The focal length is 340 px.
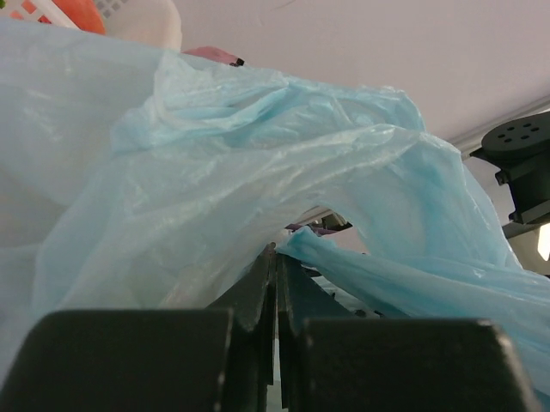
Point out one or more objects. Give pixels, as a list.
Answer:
- plastic bag [215,163]

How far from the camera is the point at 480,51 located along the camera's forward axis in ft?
1.773

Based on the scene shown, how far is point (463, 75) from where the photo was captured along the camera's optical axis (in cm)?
56.7

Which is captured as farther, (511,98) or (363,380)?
(511,98)

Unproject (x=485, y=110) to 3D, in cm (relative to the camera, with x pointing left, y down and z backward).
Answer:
(-38.3, -18.0, -62.0)

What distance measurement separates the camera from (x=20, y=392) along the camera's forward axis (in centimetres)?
2.9

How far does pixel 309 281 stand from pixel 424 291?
35 millimetres

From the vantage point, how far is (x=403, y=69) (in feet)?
1.799

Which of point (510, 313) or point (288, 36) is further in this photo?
point (288, 36)

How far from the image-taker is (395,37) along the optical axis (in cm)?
51.0

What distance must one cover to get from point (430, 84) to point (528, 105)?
0.709 ft

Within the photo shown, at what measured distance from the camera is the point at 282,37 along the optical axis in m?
0.490

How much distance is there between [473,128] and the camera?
2.123 feet

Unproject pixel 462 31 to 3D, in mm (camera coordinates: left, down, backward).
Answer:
(-284, -273, -516)

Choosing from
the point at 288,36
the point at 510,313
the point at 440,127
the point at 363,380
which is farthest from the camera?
the point at 440,127

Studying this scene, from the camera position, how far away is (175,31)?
392 millimetres

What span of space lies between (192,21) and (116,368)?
1.706 feet

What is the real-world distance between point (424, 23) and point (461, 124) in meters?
0.224
